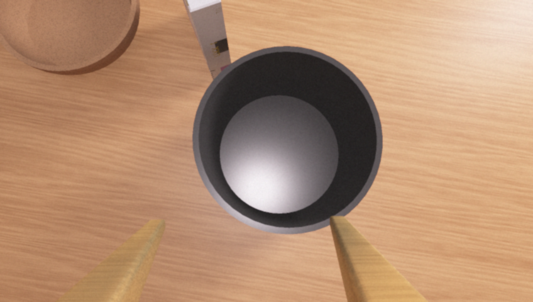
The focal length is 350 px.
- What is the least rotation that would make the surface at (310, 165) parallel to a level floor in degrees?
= 0
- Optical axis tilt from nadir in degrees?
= 8
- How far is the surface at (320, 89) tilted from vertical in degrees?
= 5
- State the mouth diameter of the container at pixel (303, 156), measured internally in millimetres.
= 95
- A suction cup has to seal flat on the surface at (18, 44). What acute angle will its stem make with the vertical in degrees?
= 75
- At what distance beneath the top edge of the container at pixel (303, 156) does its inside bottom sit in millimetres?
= 65
